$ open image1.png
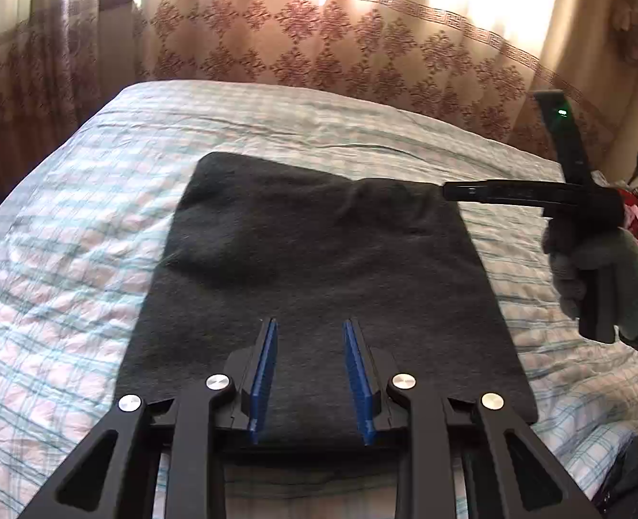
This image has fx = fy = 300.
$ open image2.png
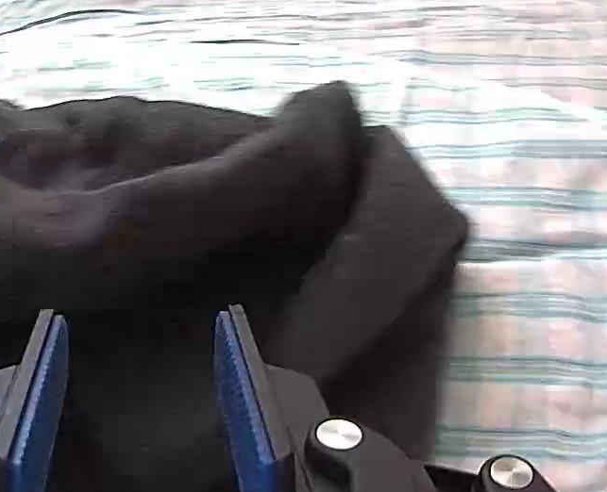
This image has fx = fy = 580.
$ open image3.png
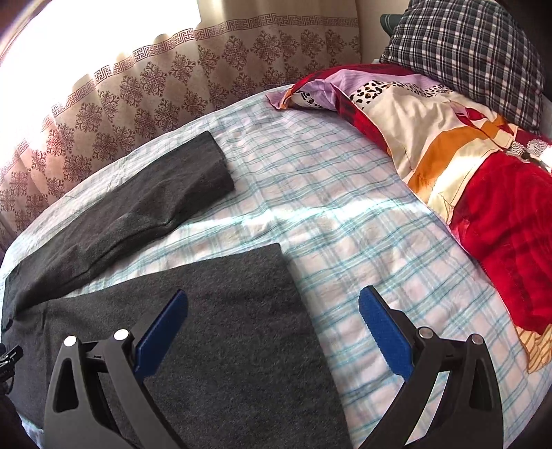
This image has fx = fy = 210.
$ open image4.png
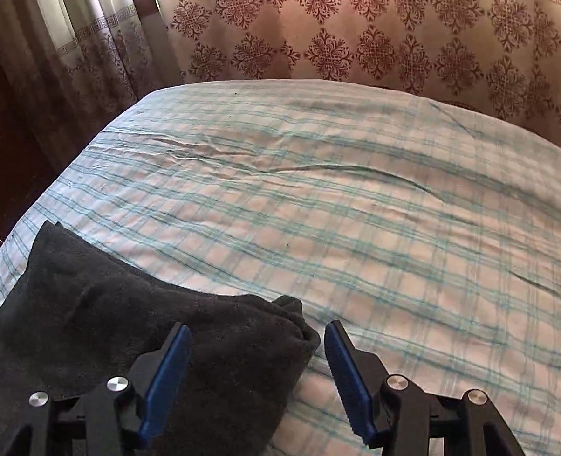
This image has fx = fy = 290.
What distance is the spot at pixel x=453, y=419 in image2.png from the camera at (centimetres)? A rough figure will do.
The camera is 23 centimetres from the spot at pixel x=453, y=419 in image2.png.
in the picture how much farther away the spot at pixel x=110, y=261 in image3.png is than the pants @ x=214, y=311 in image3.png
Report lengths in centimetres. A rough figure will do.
Something like 7 centimetres.
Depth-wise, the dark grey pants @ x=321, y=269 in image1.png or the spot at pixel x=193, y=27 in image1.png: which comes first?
The dark grey pants @ x=321, y=269 in image1.png is closer.
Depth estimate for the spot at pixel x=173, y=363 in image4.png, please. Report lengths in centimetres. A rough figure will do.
About 9 centimetres from the camera.
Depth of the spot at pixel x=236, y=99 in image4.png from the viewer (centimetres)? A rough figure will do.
I'd say 45 centimetres.
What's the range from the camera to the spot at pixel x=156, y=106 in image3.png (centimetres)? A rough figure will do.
Approximately 59 centimetres.
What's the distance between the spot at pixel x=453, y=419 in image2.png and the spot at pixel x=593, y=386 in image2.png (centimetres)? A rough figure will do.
Best guess: 7 centimetres.
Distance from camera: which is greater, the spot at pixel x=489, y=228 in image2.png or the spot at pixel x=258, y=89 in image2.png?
That would be the spot at pixel x=258, y=89 in image2.png.
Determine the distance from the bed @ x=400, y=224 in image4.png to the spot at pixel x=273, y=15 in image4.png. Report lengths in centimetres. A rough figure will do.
Estimated: 66 centimetres.
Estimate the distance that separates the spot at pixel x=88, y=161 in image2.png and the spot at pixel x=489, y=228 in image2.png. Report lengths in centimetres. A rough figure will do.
I get 23 centimetres.
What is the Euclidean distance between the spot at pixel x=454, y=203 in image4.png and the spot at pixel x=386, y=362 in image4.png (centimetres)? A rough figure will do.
Just about 18 centimetres.
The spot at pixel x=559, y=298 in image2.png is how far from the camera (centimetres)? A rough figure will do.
Looks like 26 centimetres.
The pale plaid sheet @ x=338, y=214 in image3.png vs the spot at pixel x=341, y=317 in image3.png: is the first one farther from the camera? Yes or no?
Yes
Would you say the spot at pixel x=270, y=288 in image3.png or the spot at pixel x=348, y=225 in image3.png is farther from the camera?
The spot at pixel x=348, y=225 in image3.png, by depth.
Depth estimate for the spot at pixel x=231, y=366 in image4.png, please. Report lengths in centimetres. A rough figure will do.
Its depth is about 12 centimetres.
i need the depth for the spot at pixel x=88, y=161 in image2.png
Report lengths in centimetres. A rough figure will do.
It's 33 centimetres away.
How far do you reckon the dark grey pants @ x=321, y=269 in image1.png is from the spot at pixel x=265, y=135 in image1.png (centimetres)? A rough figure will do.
Roughly 31 centimetres in a straight line.
